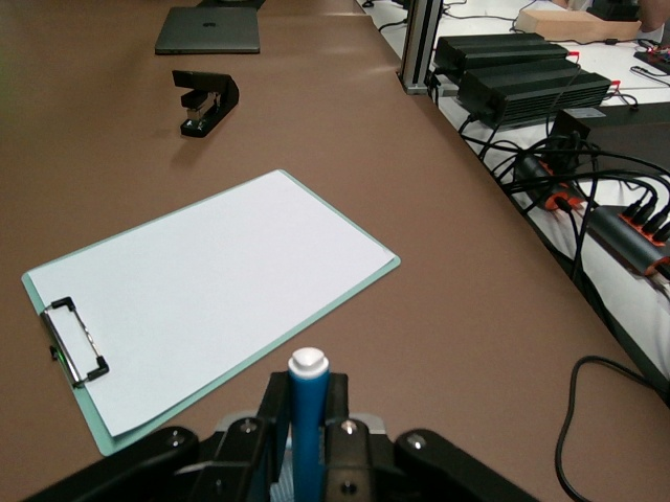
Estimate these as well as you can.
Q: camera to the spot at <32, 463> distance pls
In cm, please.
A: 27.3
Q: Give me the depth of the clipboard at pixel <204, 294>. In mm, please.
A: 384
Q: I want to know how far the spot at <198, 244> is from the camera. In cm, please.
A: 43.2
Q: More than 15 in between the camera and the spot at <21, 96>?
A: Yep
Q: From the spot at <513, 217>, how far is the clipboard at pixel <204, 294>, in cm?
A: 37.3
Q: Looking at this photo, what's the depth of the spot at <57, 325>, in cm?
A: 34.5
